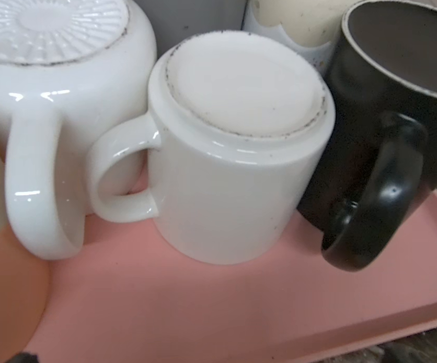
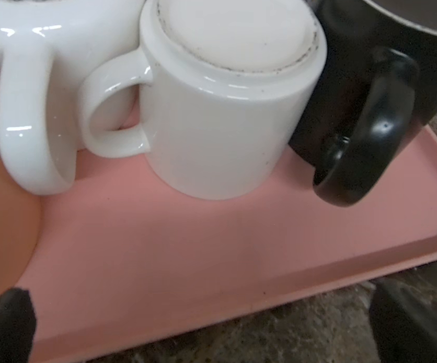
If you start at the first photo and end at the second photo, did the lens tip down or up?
down

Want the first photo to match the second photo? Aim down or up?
down

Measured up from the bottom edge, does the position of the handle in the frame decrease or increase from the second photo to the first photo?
decrease

